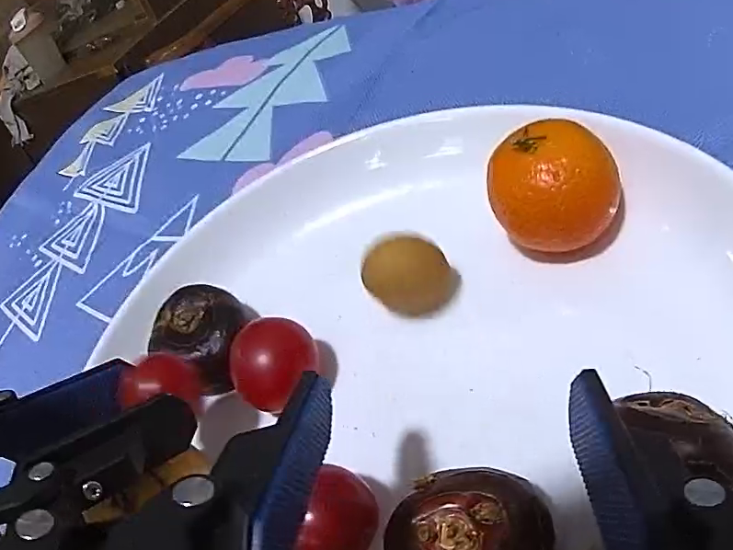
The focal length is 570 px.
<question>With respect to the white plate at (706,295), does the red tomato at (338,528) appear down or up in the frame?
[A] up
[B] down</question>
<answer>[B] down</answer>
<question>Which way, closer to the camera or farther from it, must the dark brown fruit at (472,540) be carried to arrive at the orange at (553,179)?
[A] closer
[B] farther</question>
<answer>[B] farther</answer>
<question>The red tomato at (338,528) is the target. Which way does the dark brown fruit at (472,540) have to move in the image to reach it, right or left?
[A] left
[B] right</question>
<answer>[A] left</answer>
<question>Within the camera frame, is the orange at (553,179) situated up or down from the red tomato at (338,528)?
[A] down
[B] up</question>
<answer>[B] up</answer>
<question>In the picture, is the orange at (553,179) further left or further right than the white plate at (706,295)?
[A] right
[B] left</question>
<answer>[B] left</answer>
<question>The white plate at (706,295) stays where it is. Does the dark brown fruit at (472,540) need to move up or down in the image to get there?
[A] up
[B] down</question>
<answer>[A] up</answer>
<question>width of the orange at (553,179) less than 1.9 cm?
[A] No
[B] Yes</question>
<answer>[A] No</answer>
